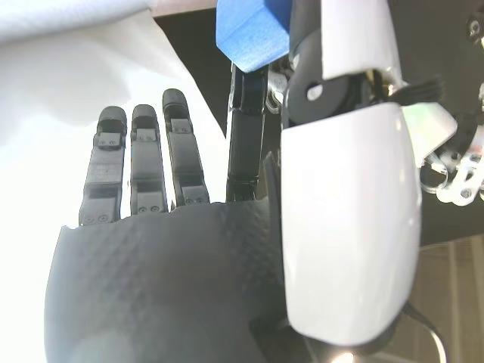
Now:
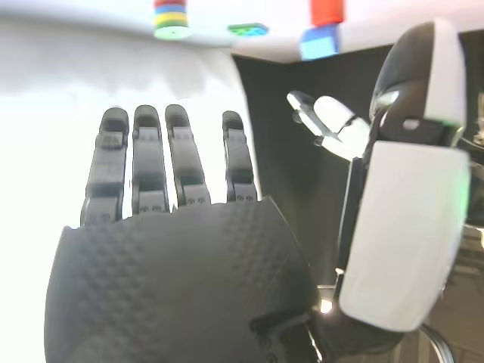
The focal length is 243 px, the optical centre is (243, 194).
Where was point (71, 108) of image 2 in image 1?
out of view
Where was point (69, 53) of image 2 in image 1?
out of view
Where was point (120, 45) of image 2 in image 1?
out of view
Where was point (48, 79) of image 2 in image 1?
out of view
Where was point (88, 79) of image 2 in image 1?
out of view
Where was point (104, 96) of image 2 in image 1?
out of view
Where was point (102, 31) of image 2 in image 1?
out of view
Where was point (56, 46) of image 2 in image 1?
out of view
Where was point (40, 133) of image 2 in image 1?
out of view
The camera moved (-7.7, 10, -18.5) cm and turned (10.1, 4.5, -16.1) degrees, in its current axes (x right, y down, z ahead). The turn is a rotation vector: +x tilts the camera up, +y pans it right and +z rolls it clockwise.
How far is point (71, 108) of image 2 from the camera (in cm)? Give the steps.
Match in image 1: out of view, so can't triangulate
Depth by eye ≈ 37.9 cm
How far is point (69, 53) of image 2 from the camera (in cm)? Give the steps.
Match in image 1: out of view, so can't triangulate
Depth by eye ≈ 38.2 cm
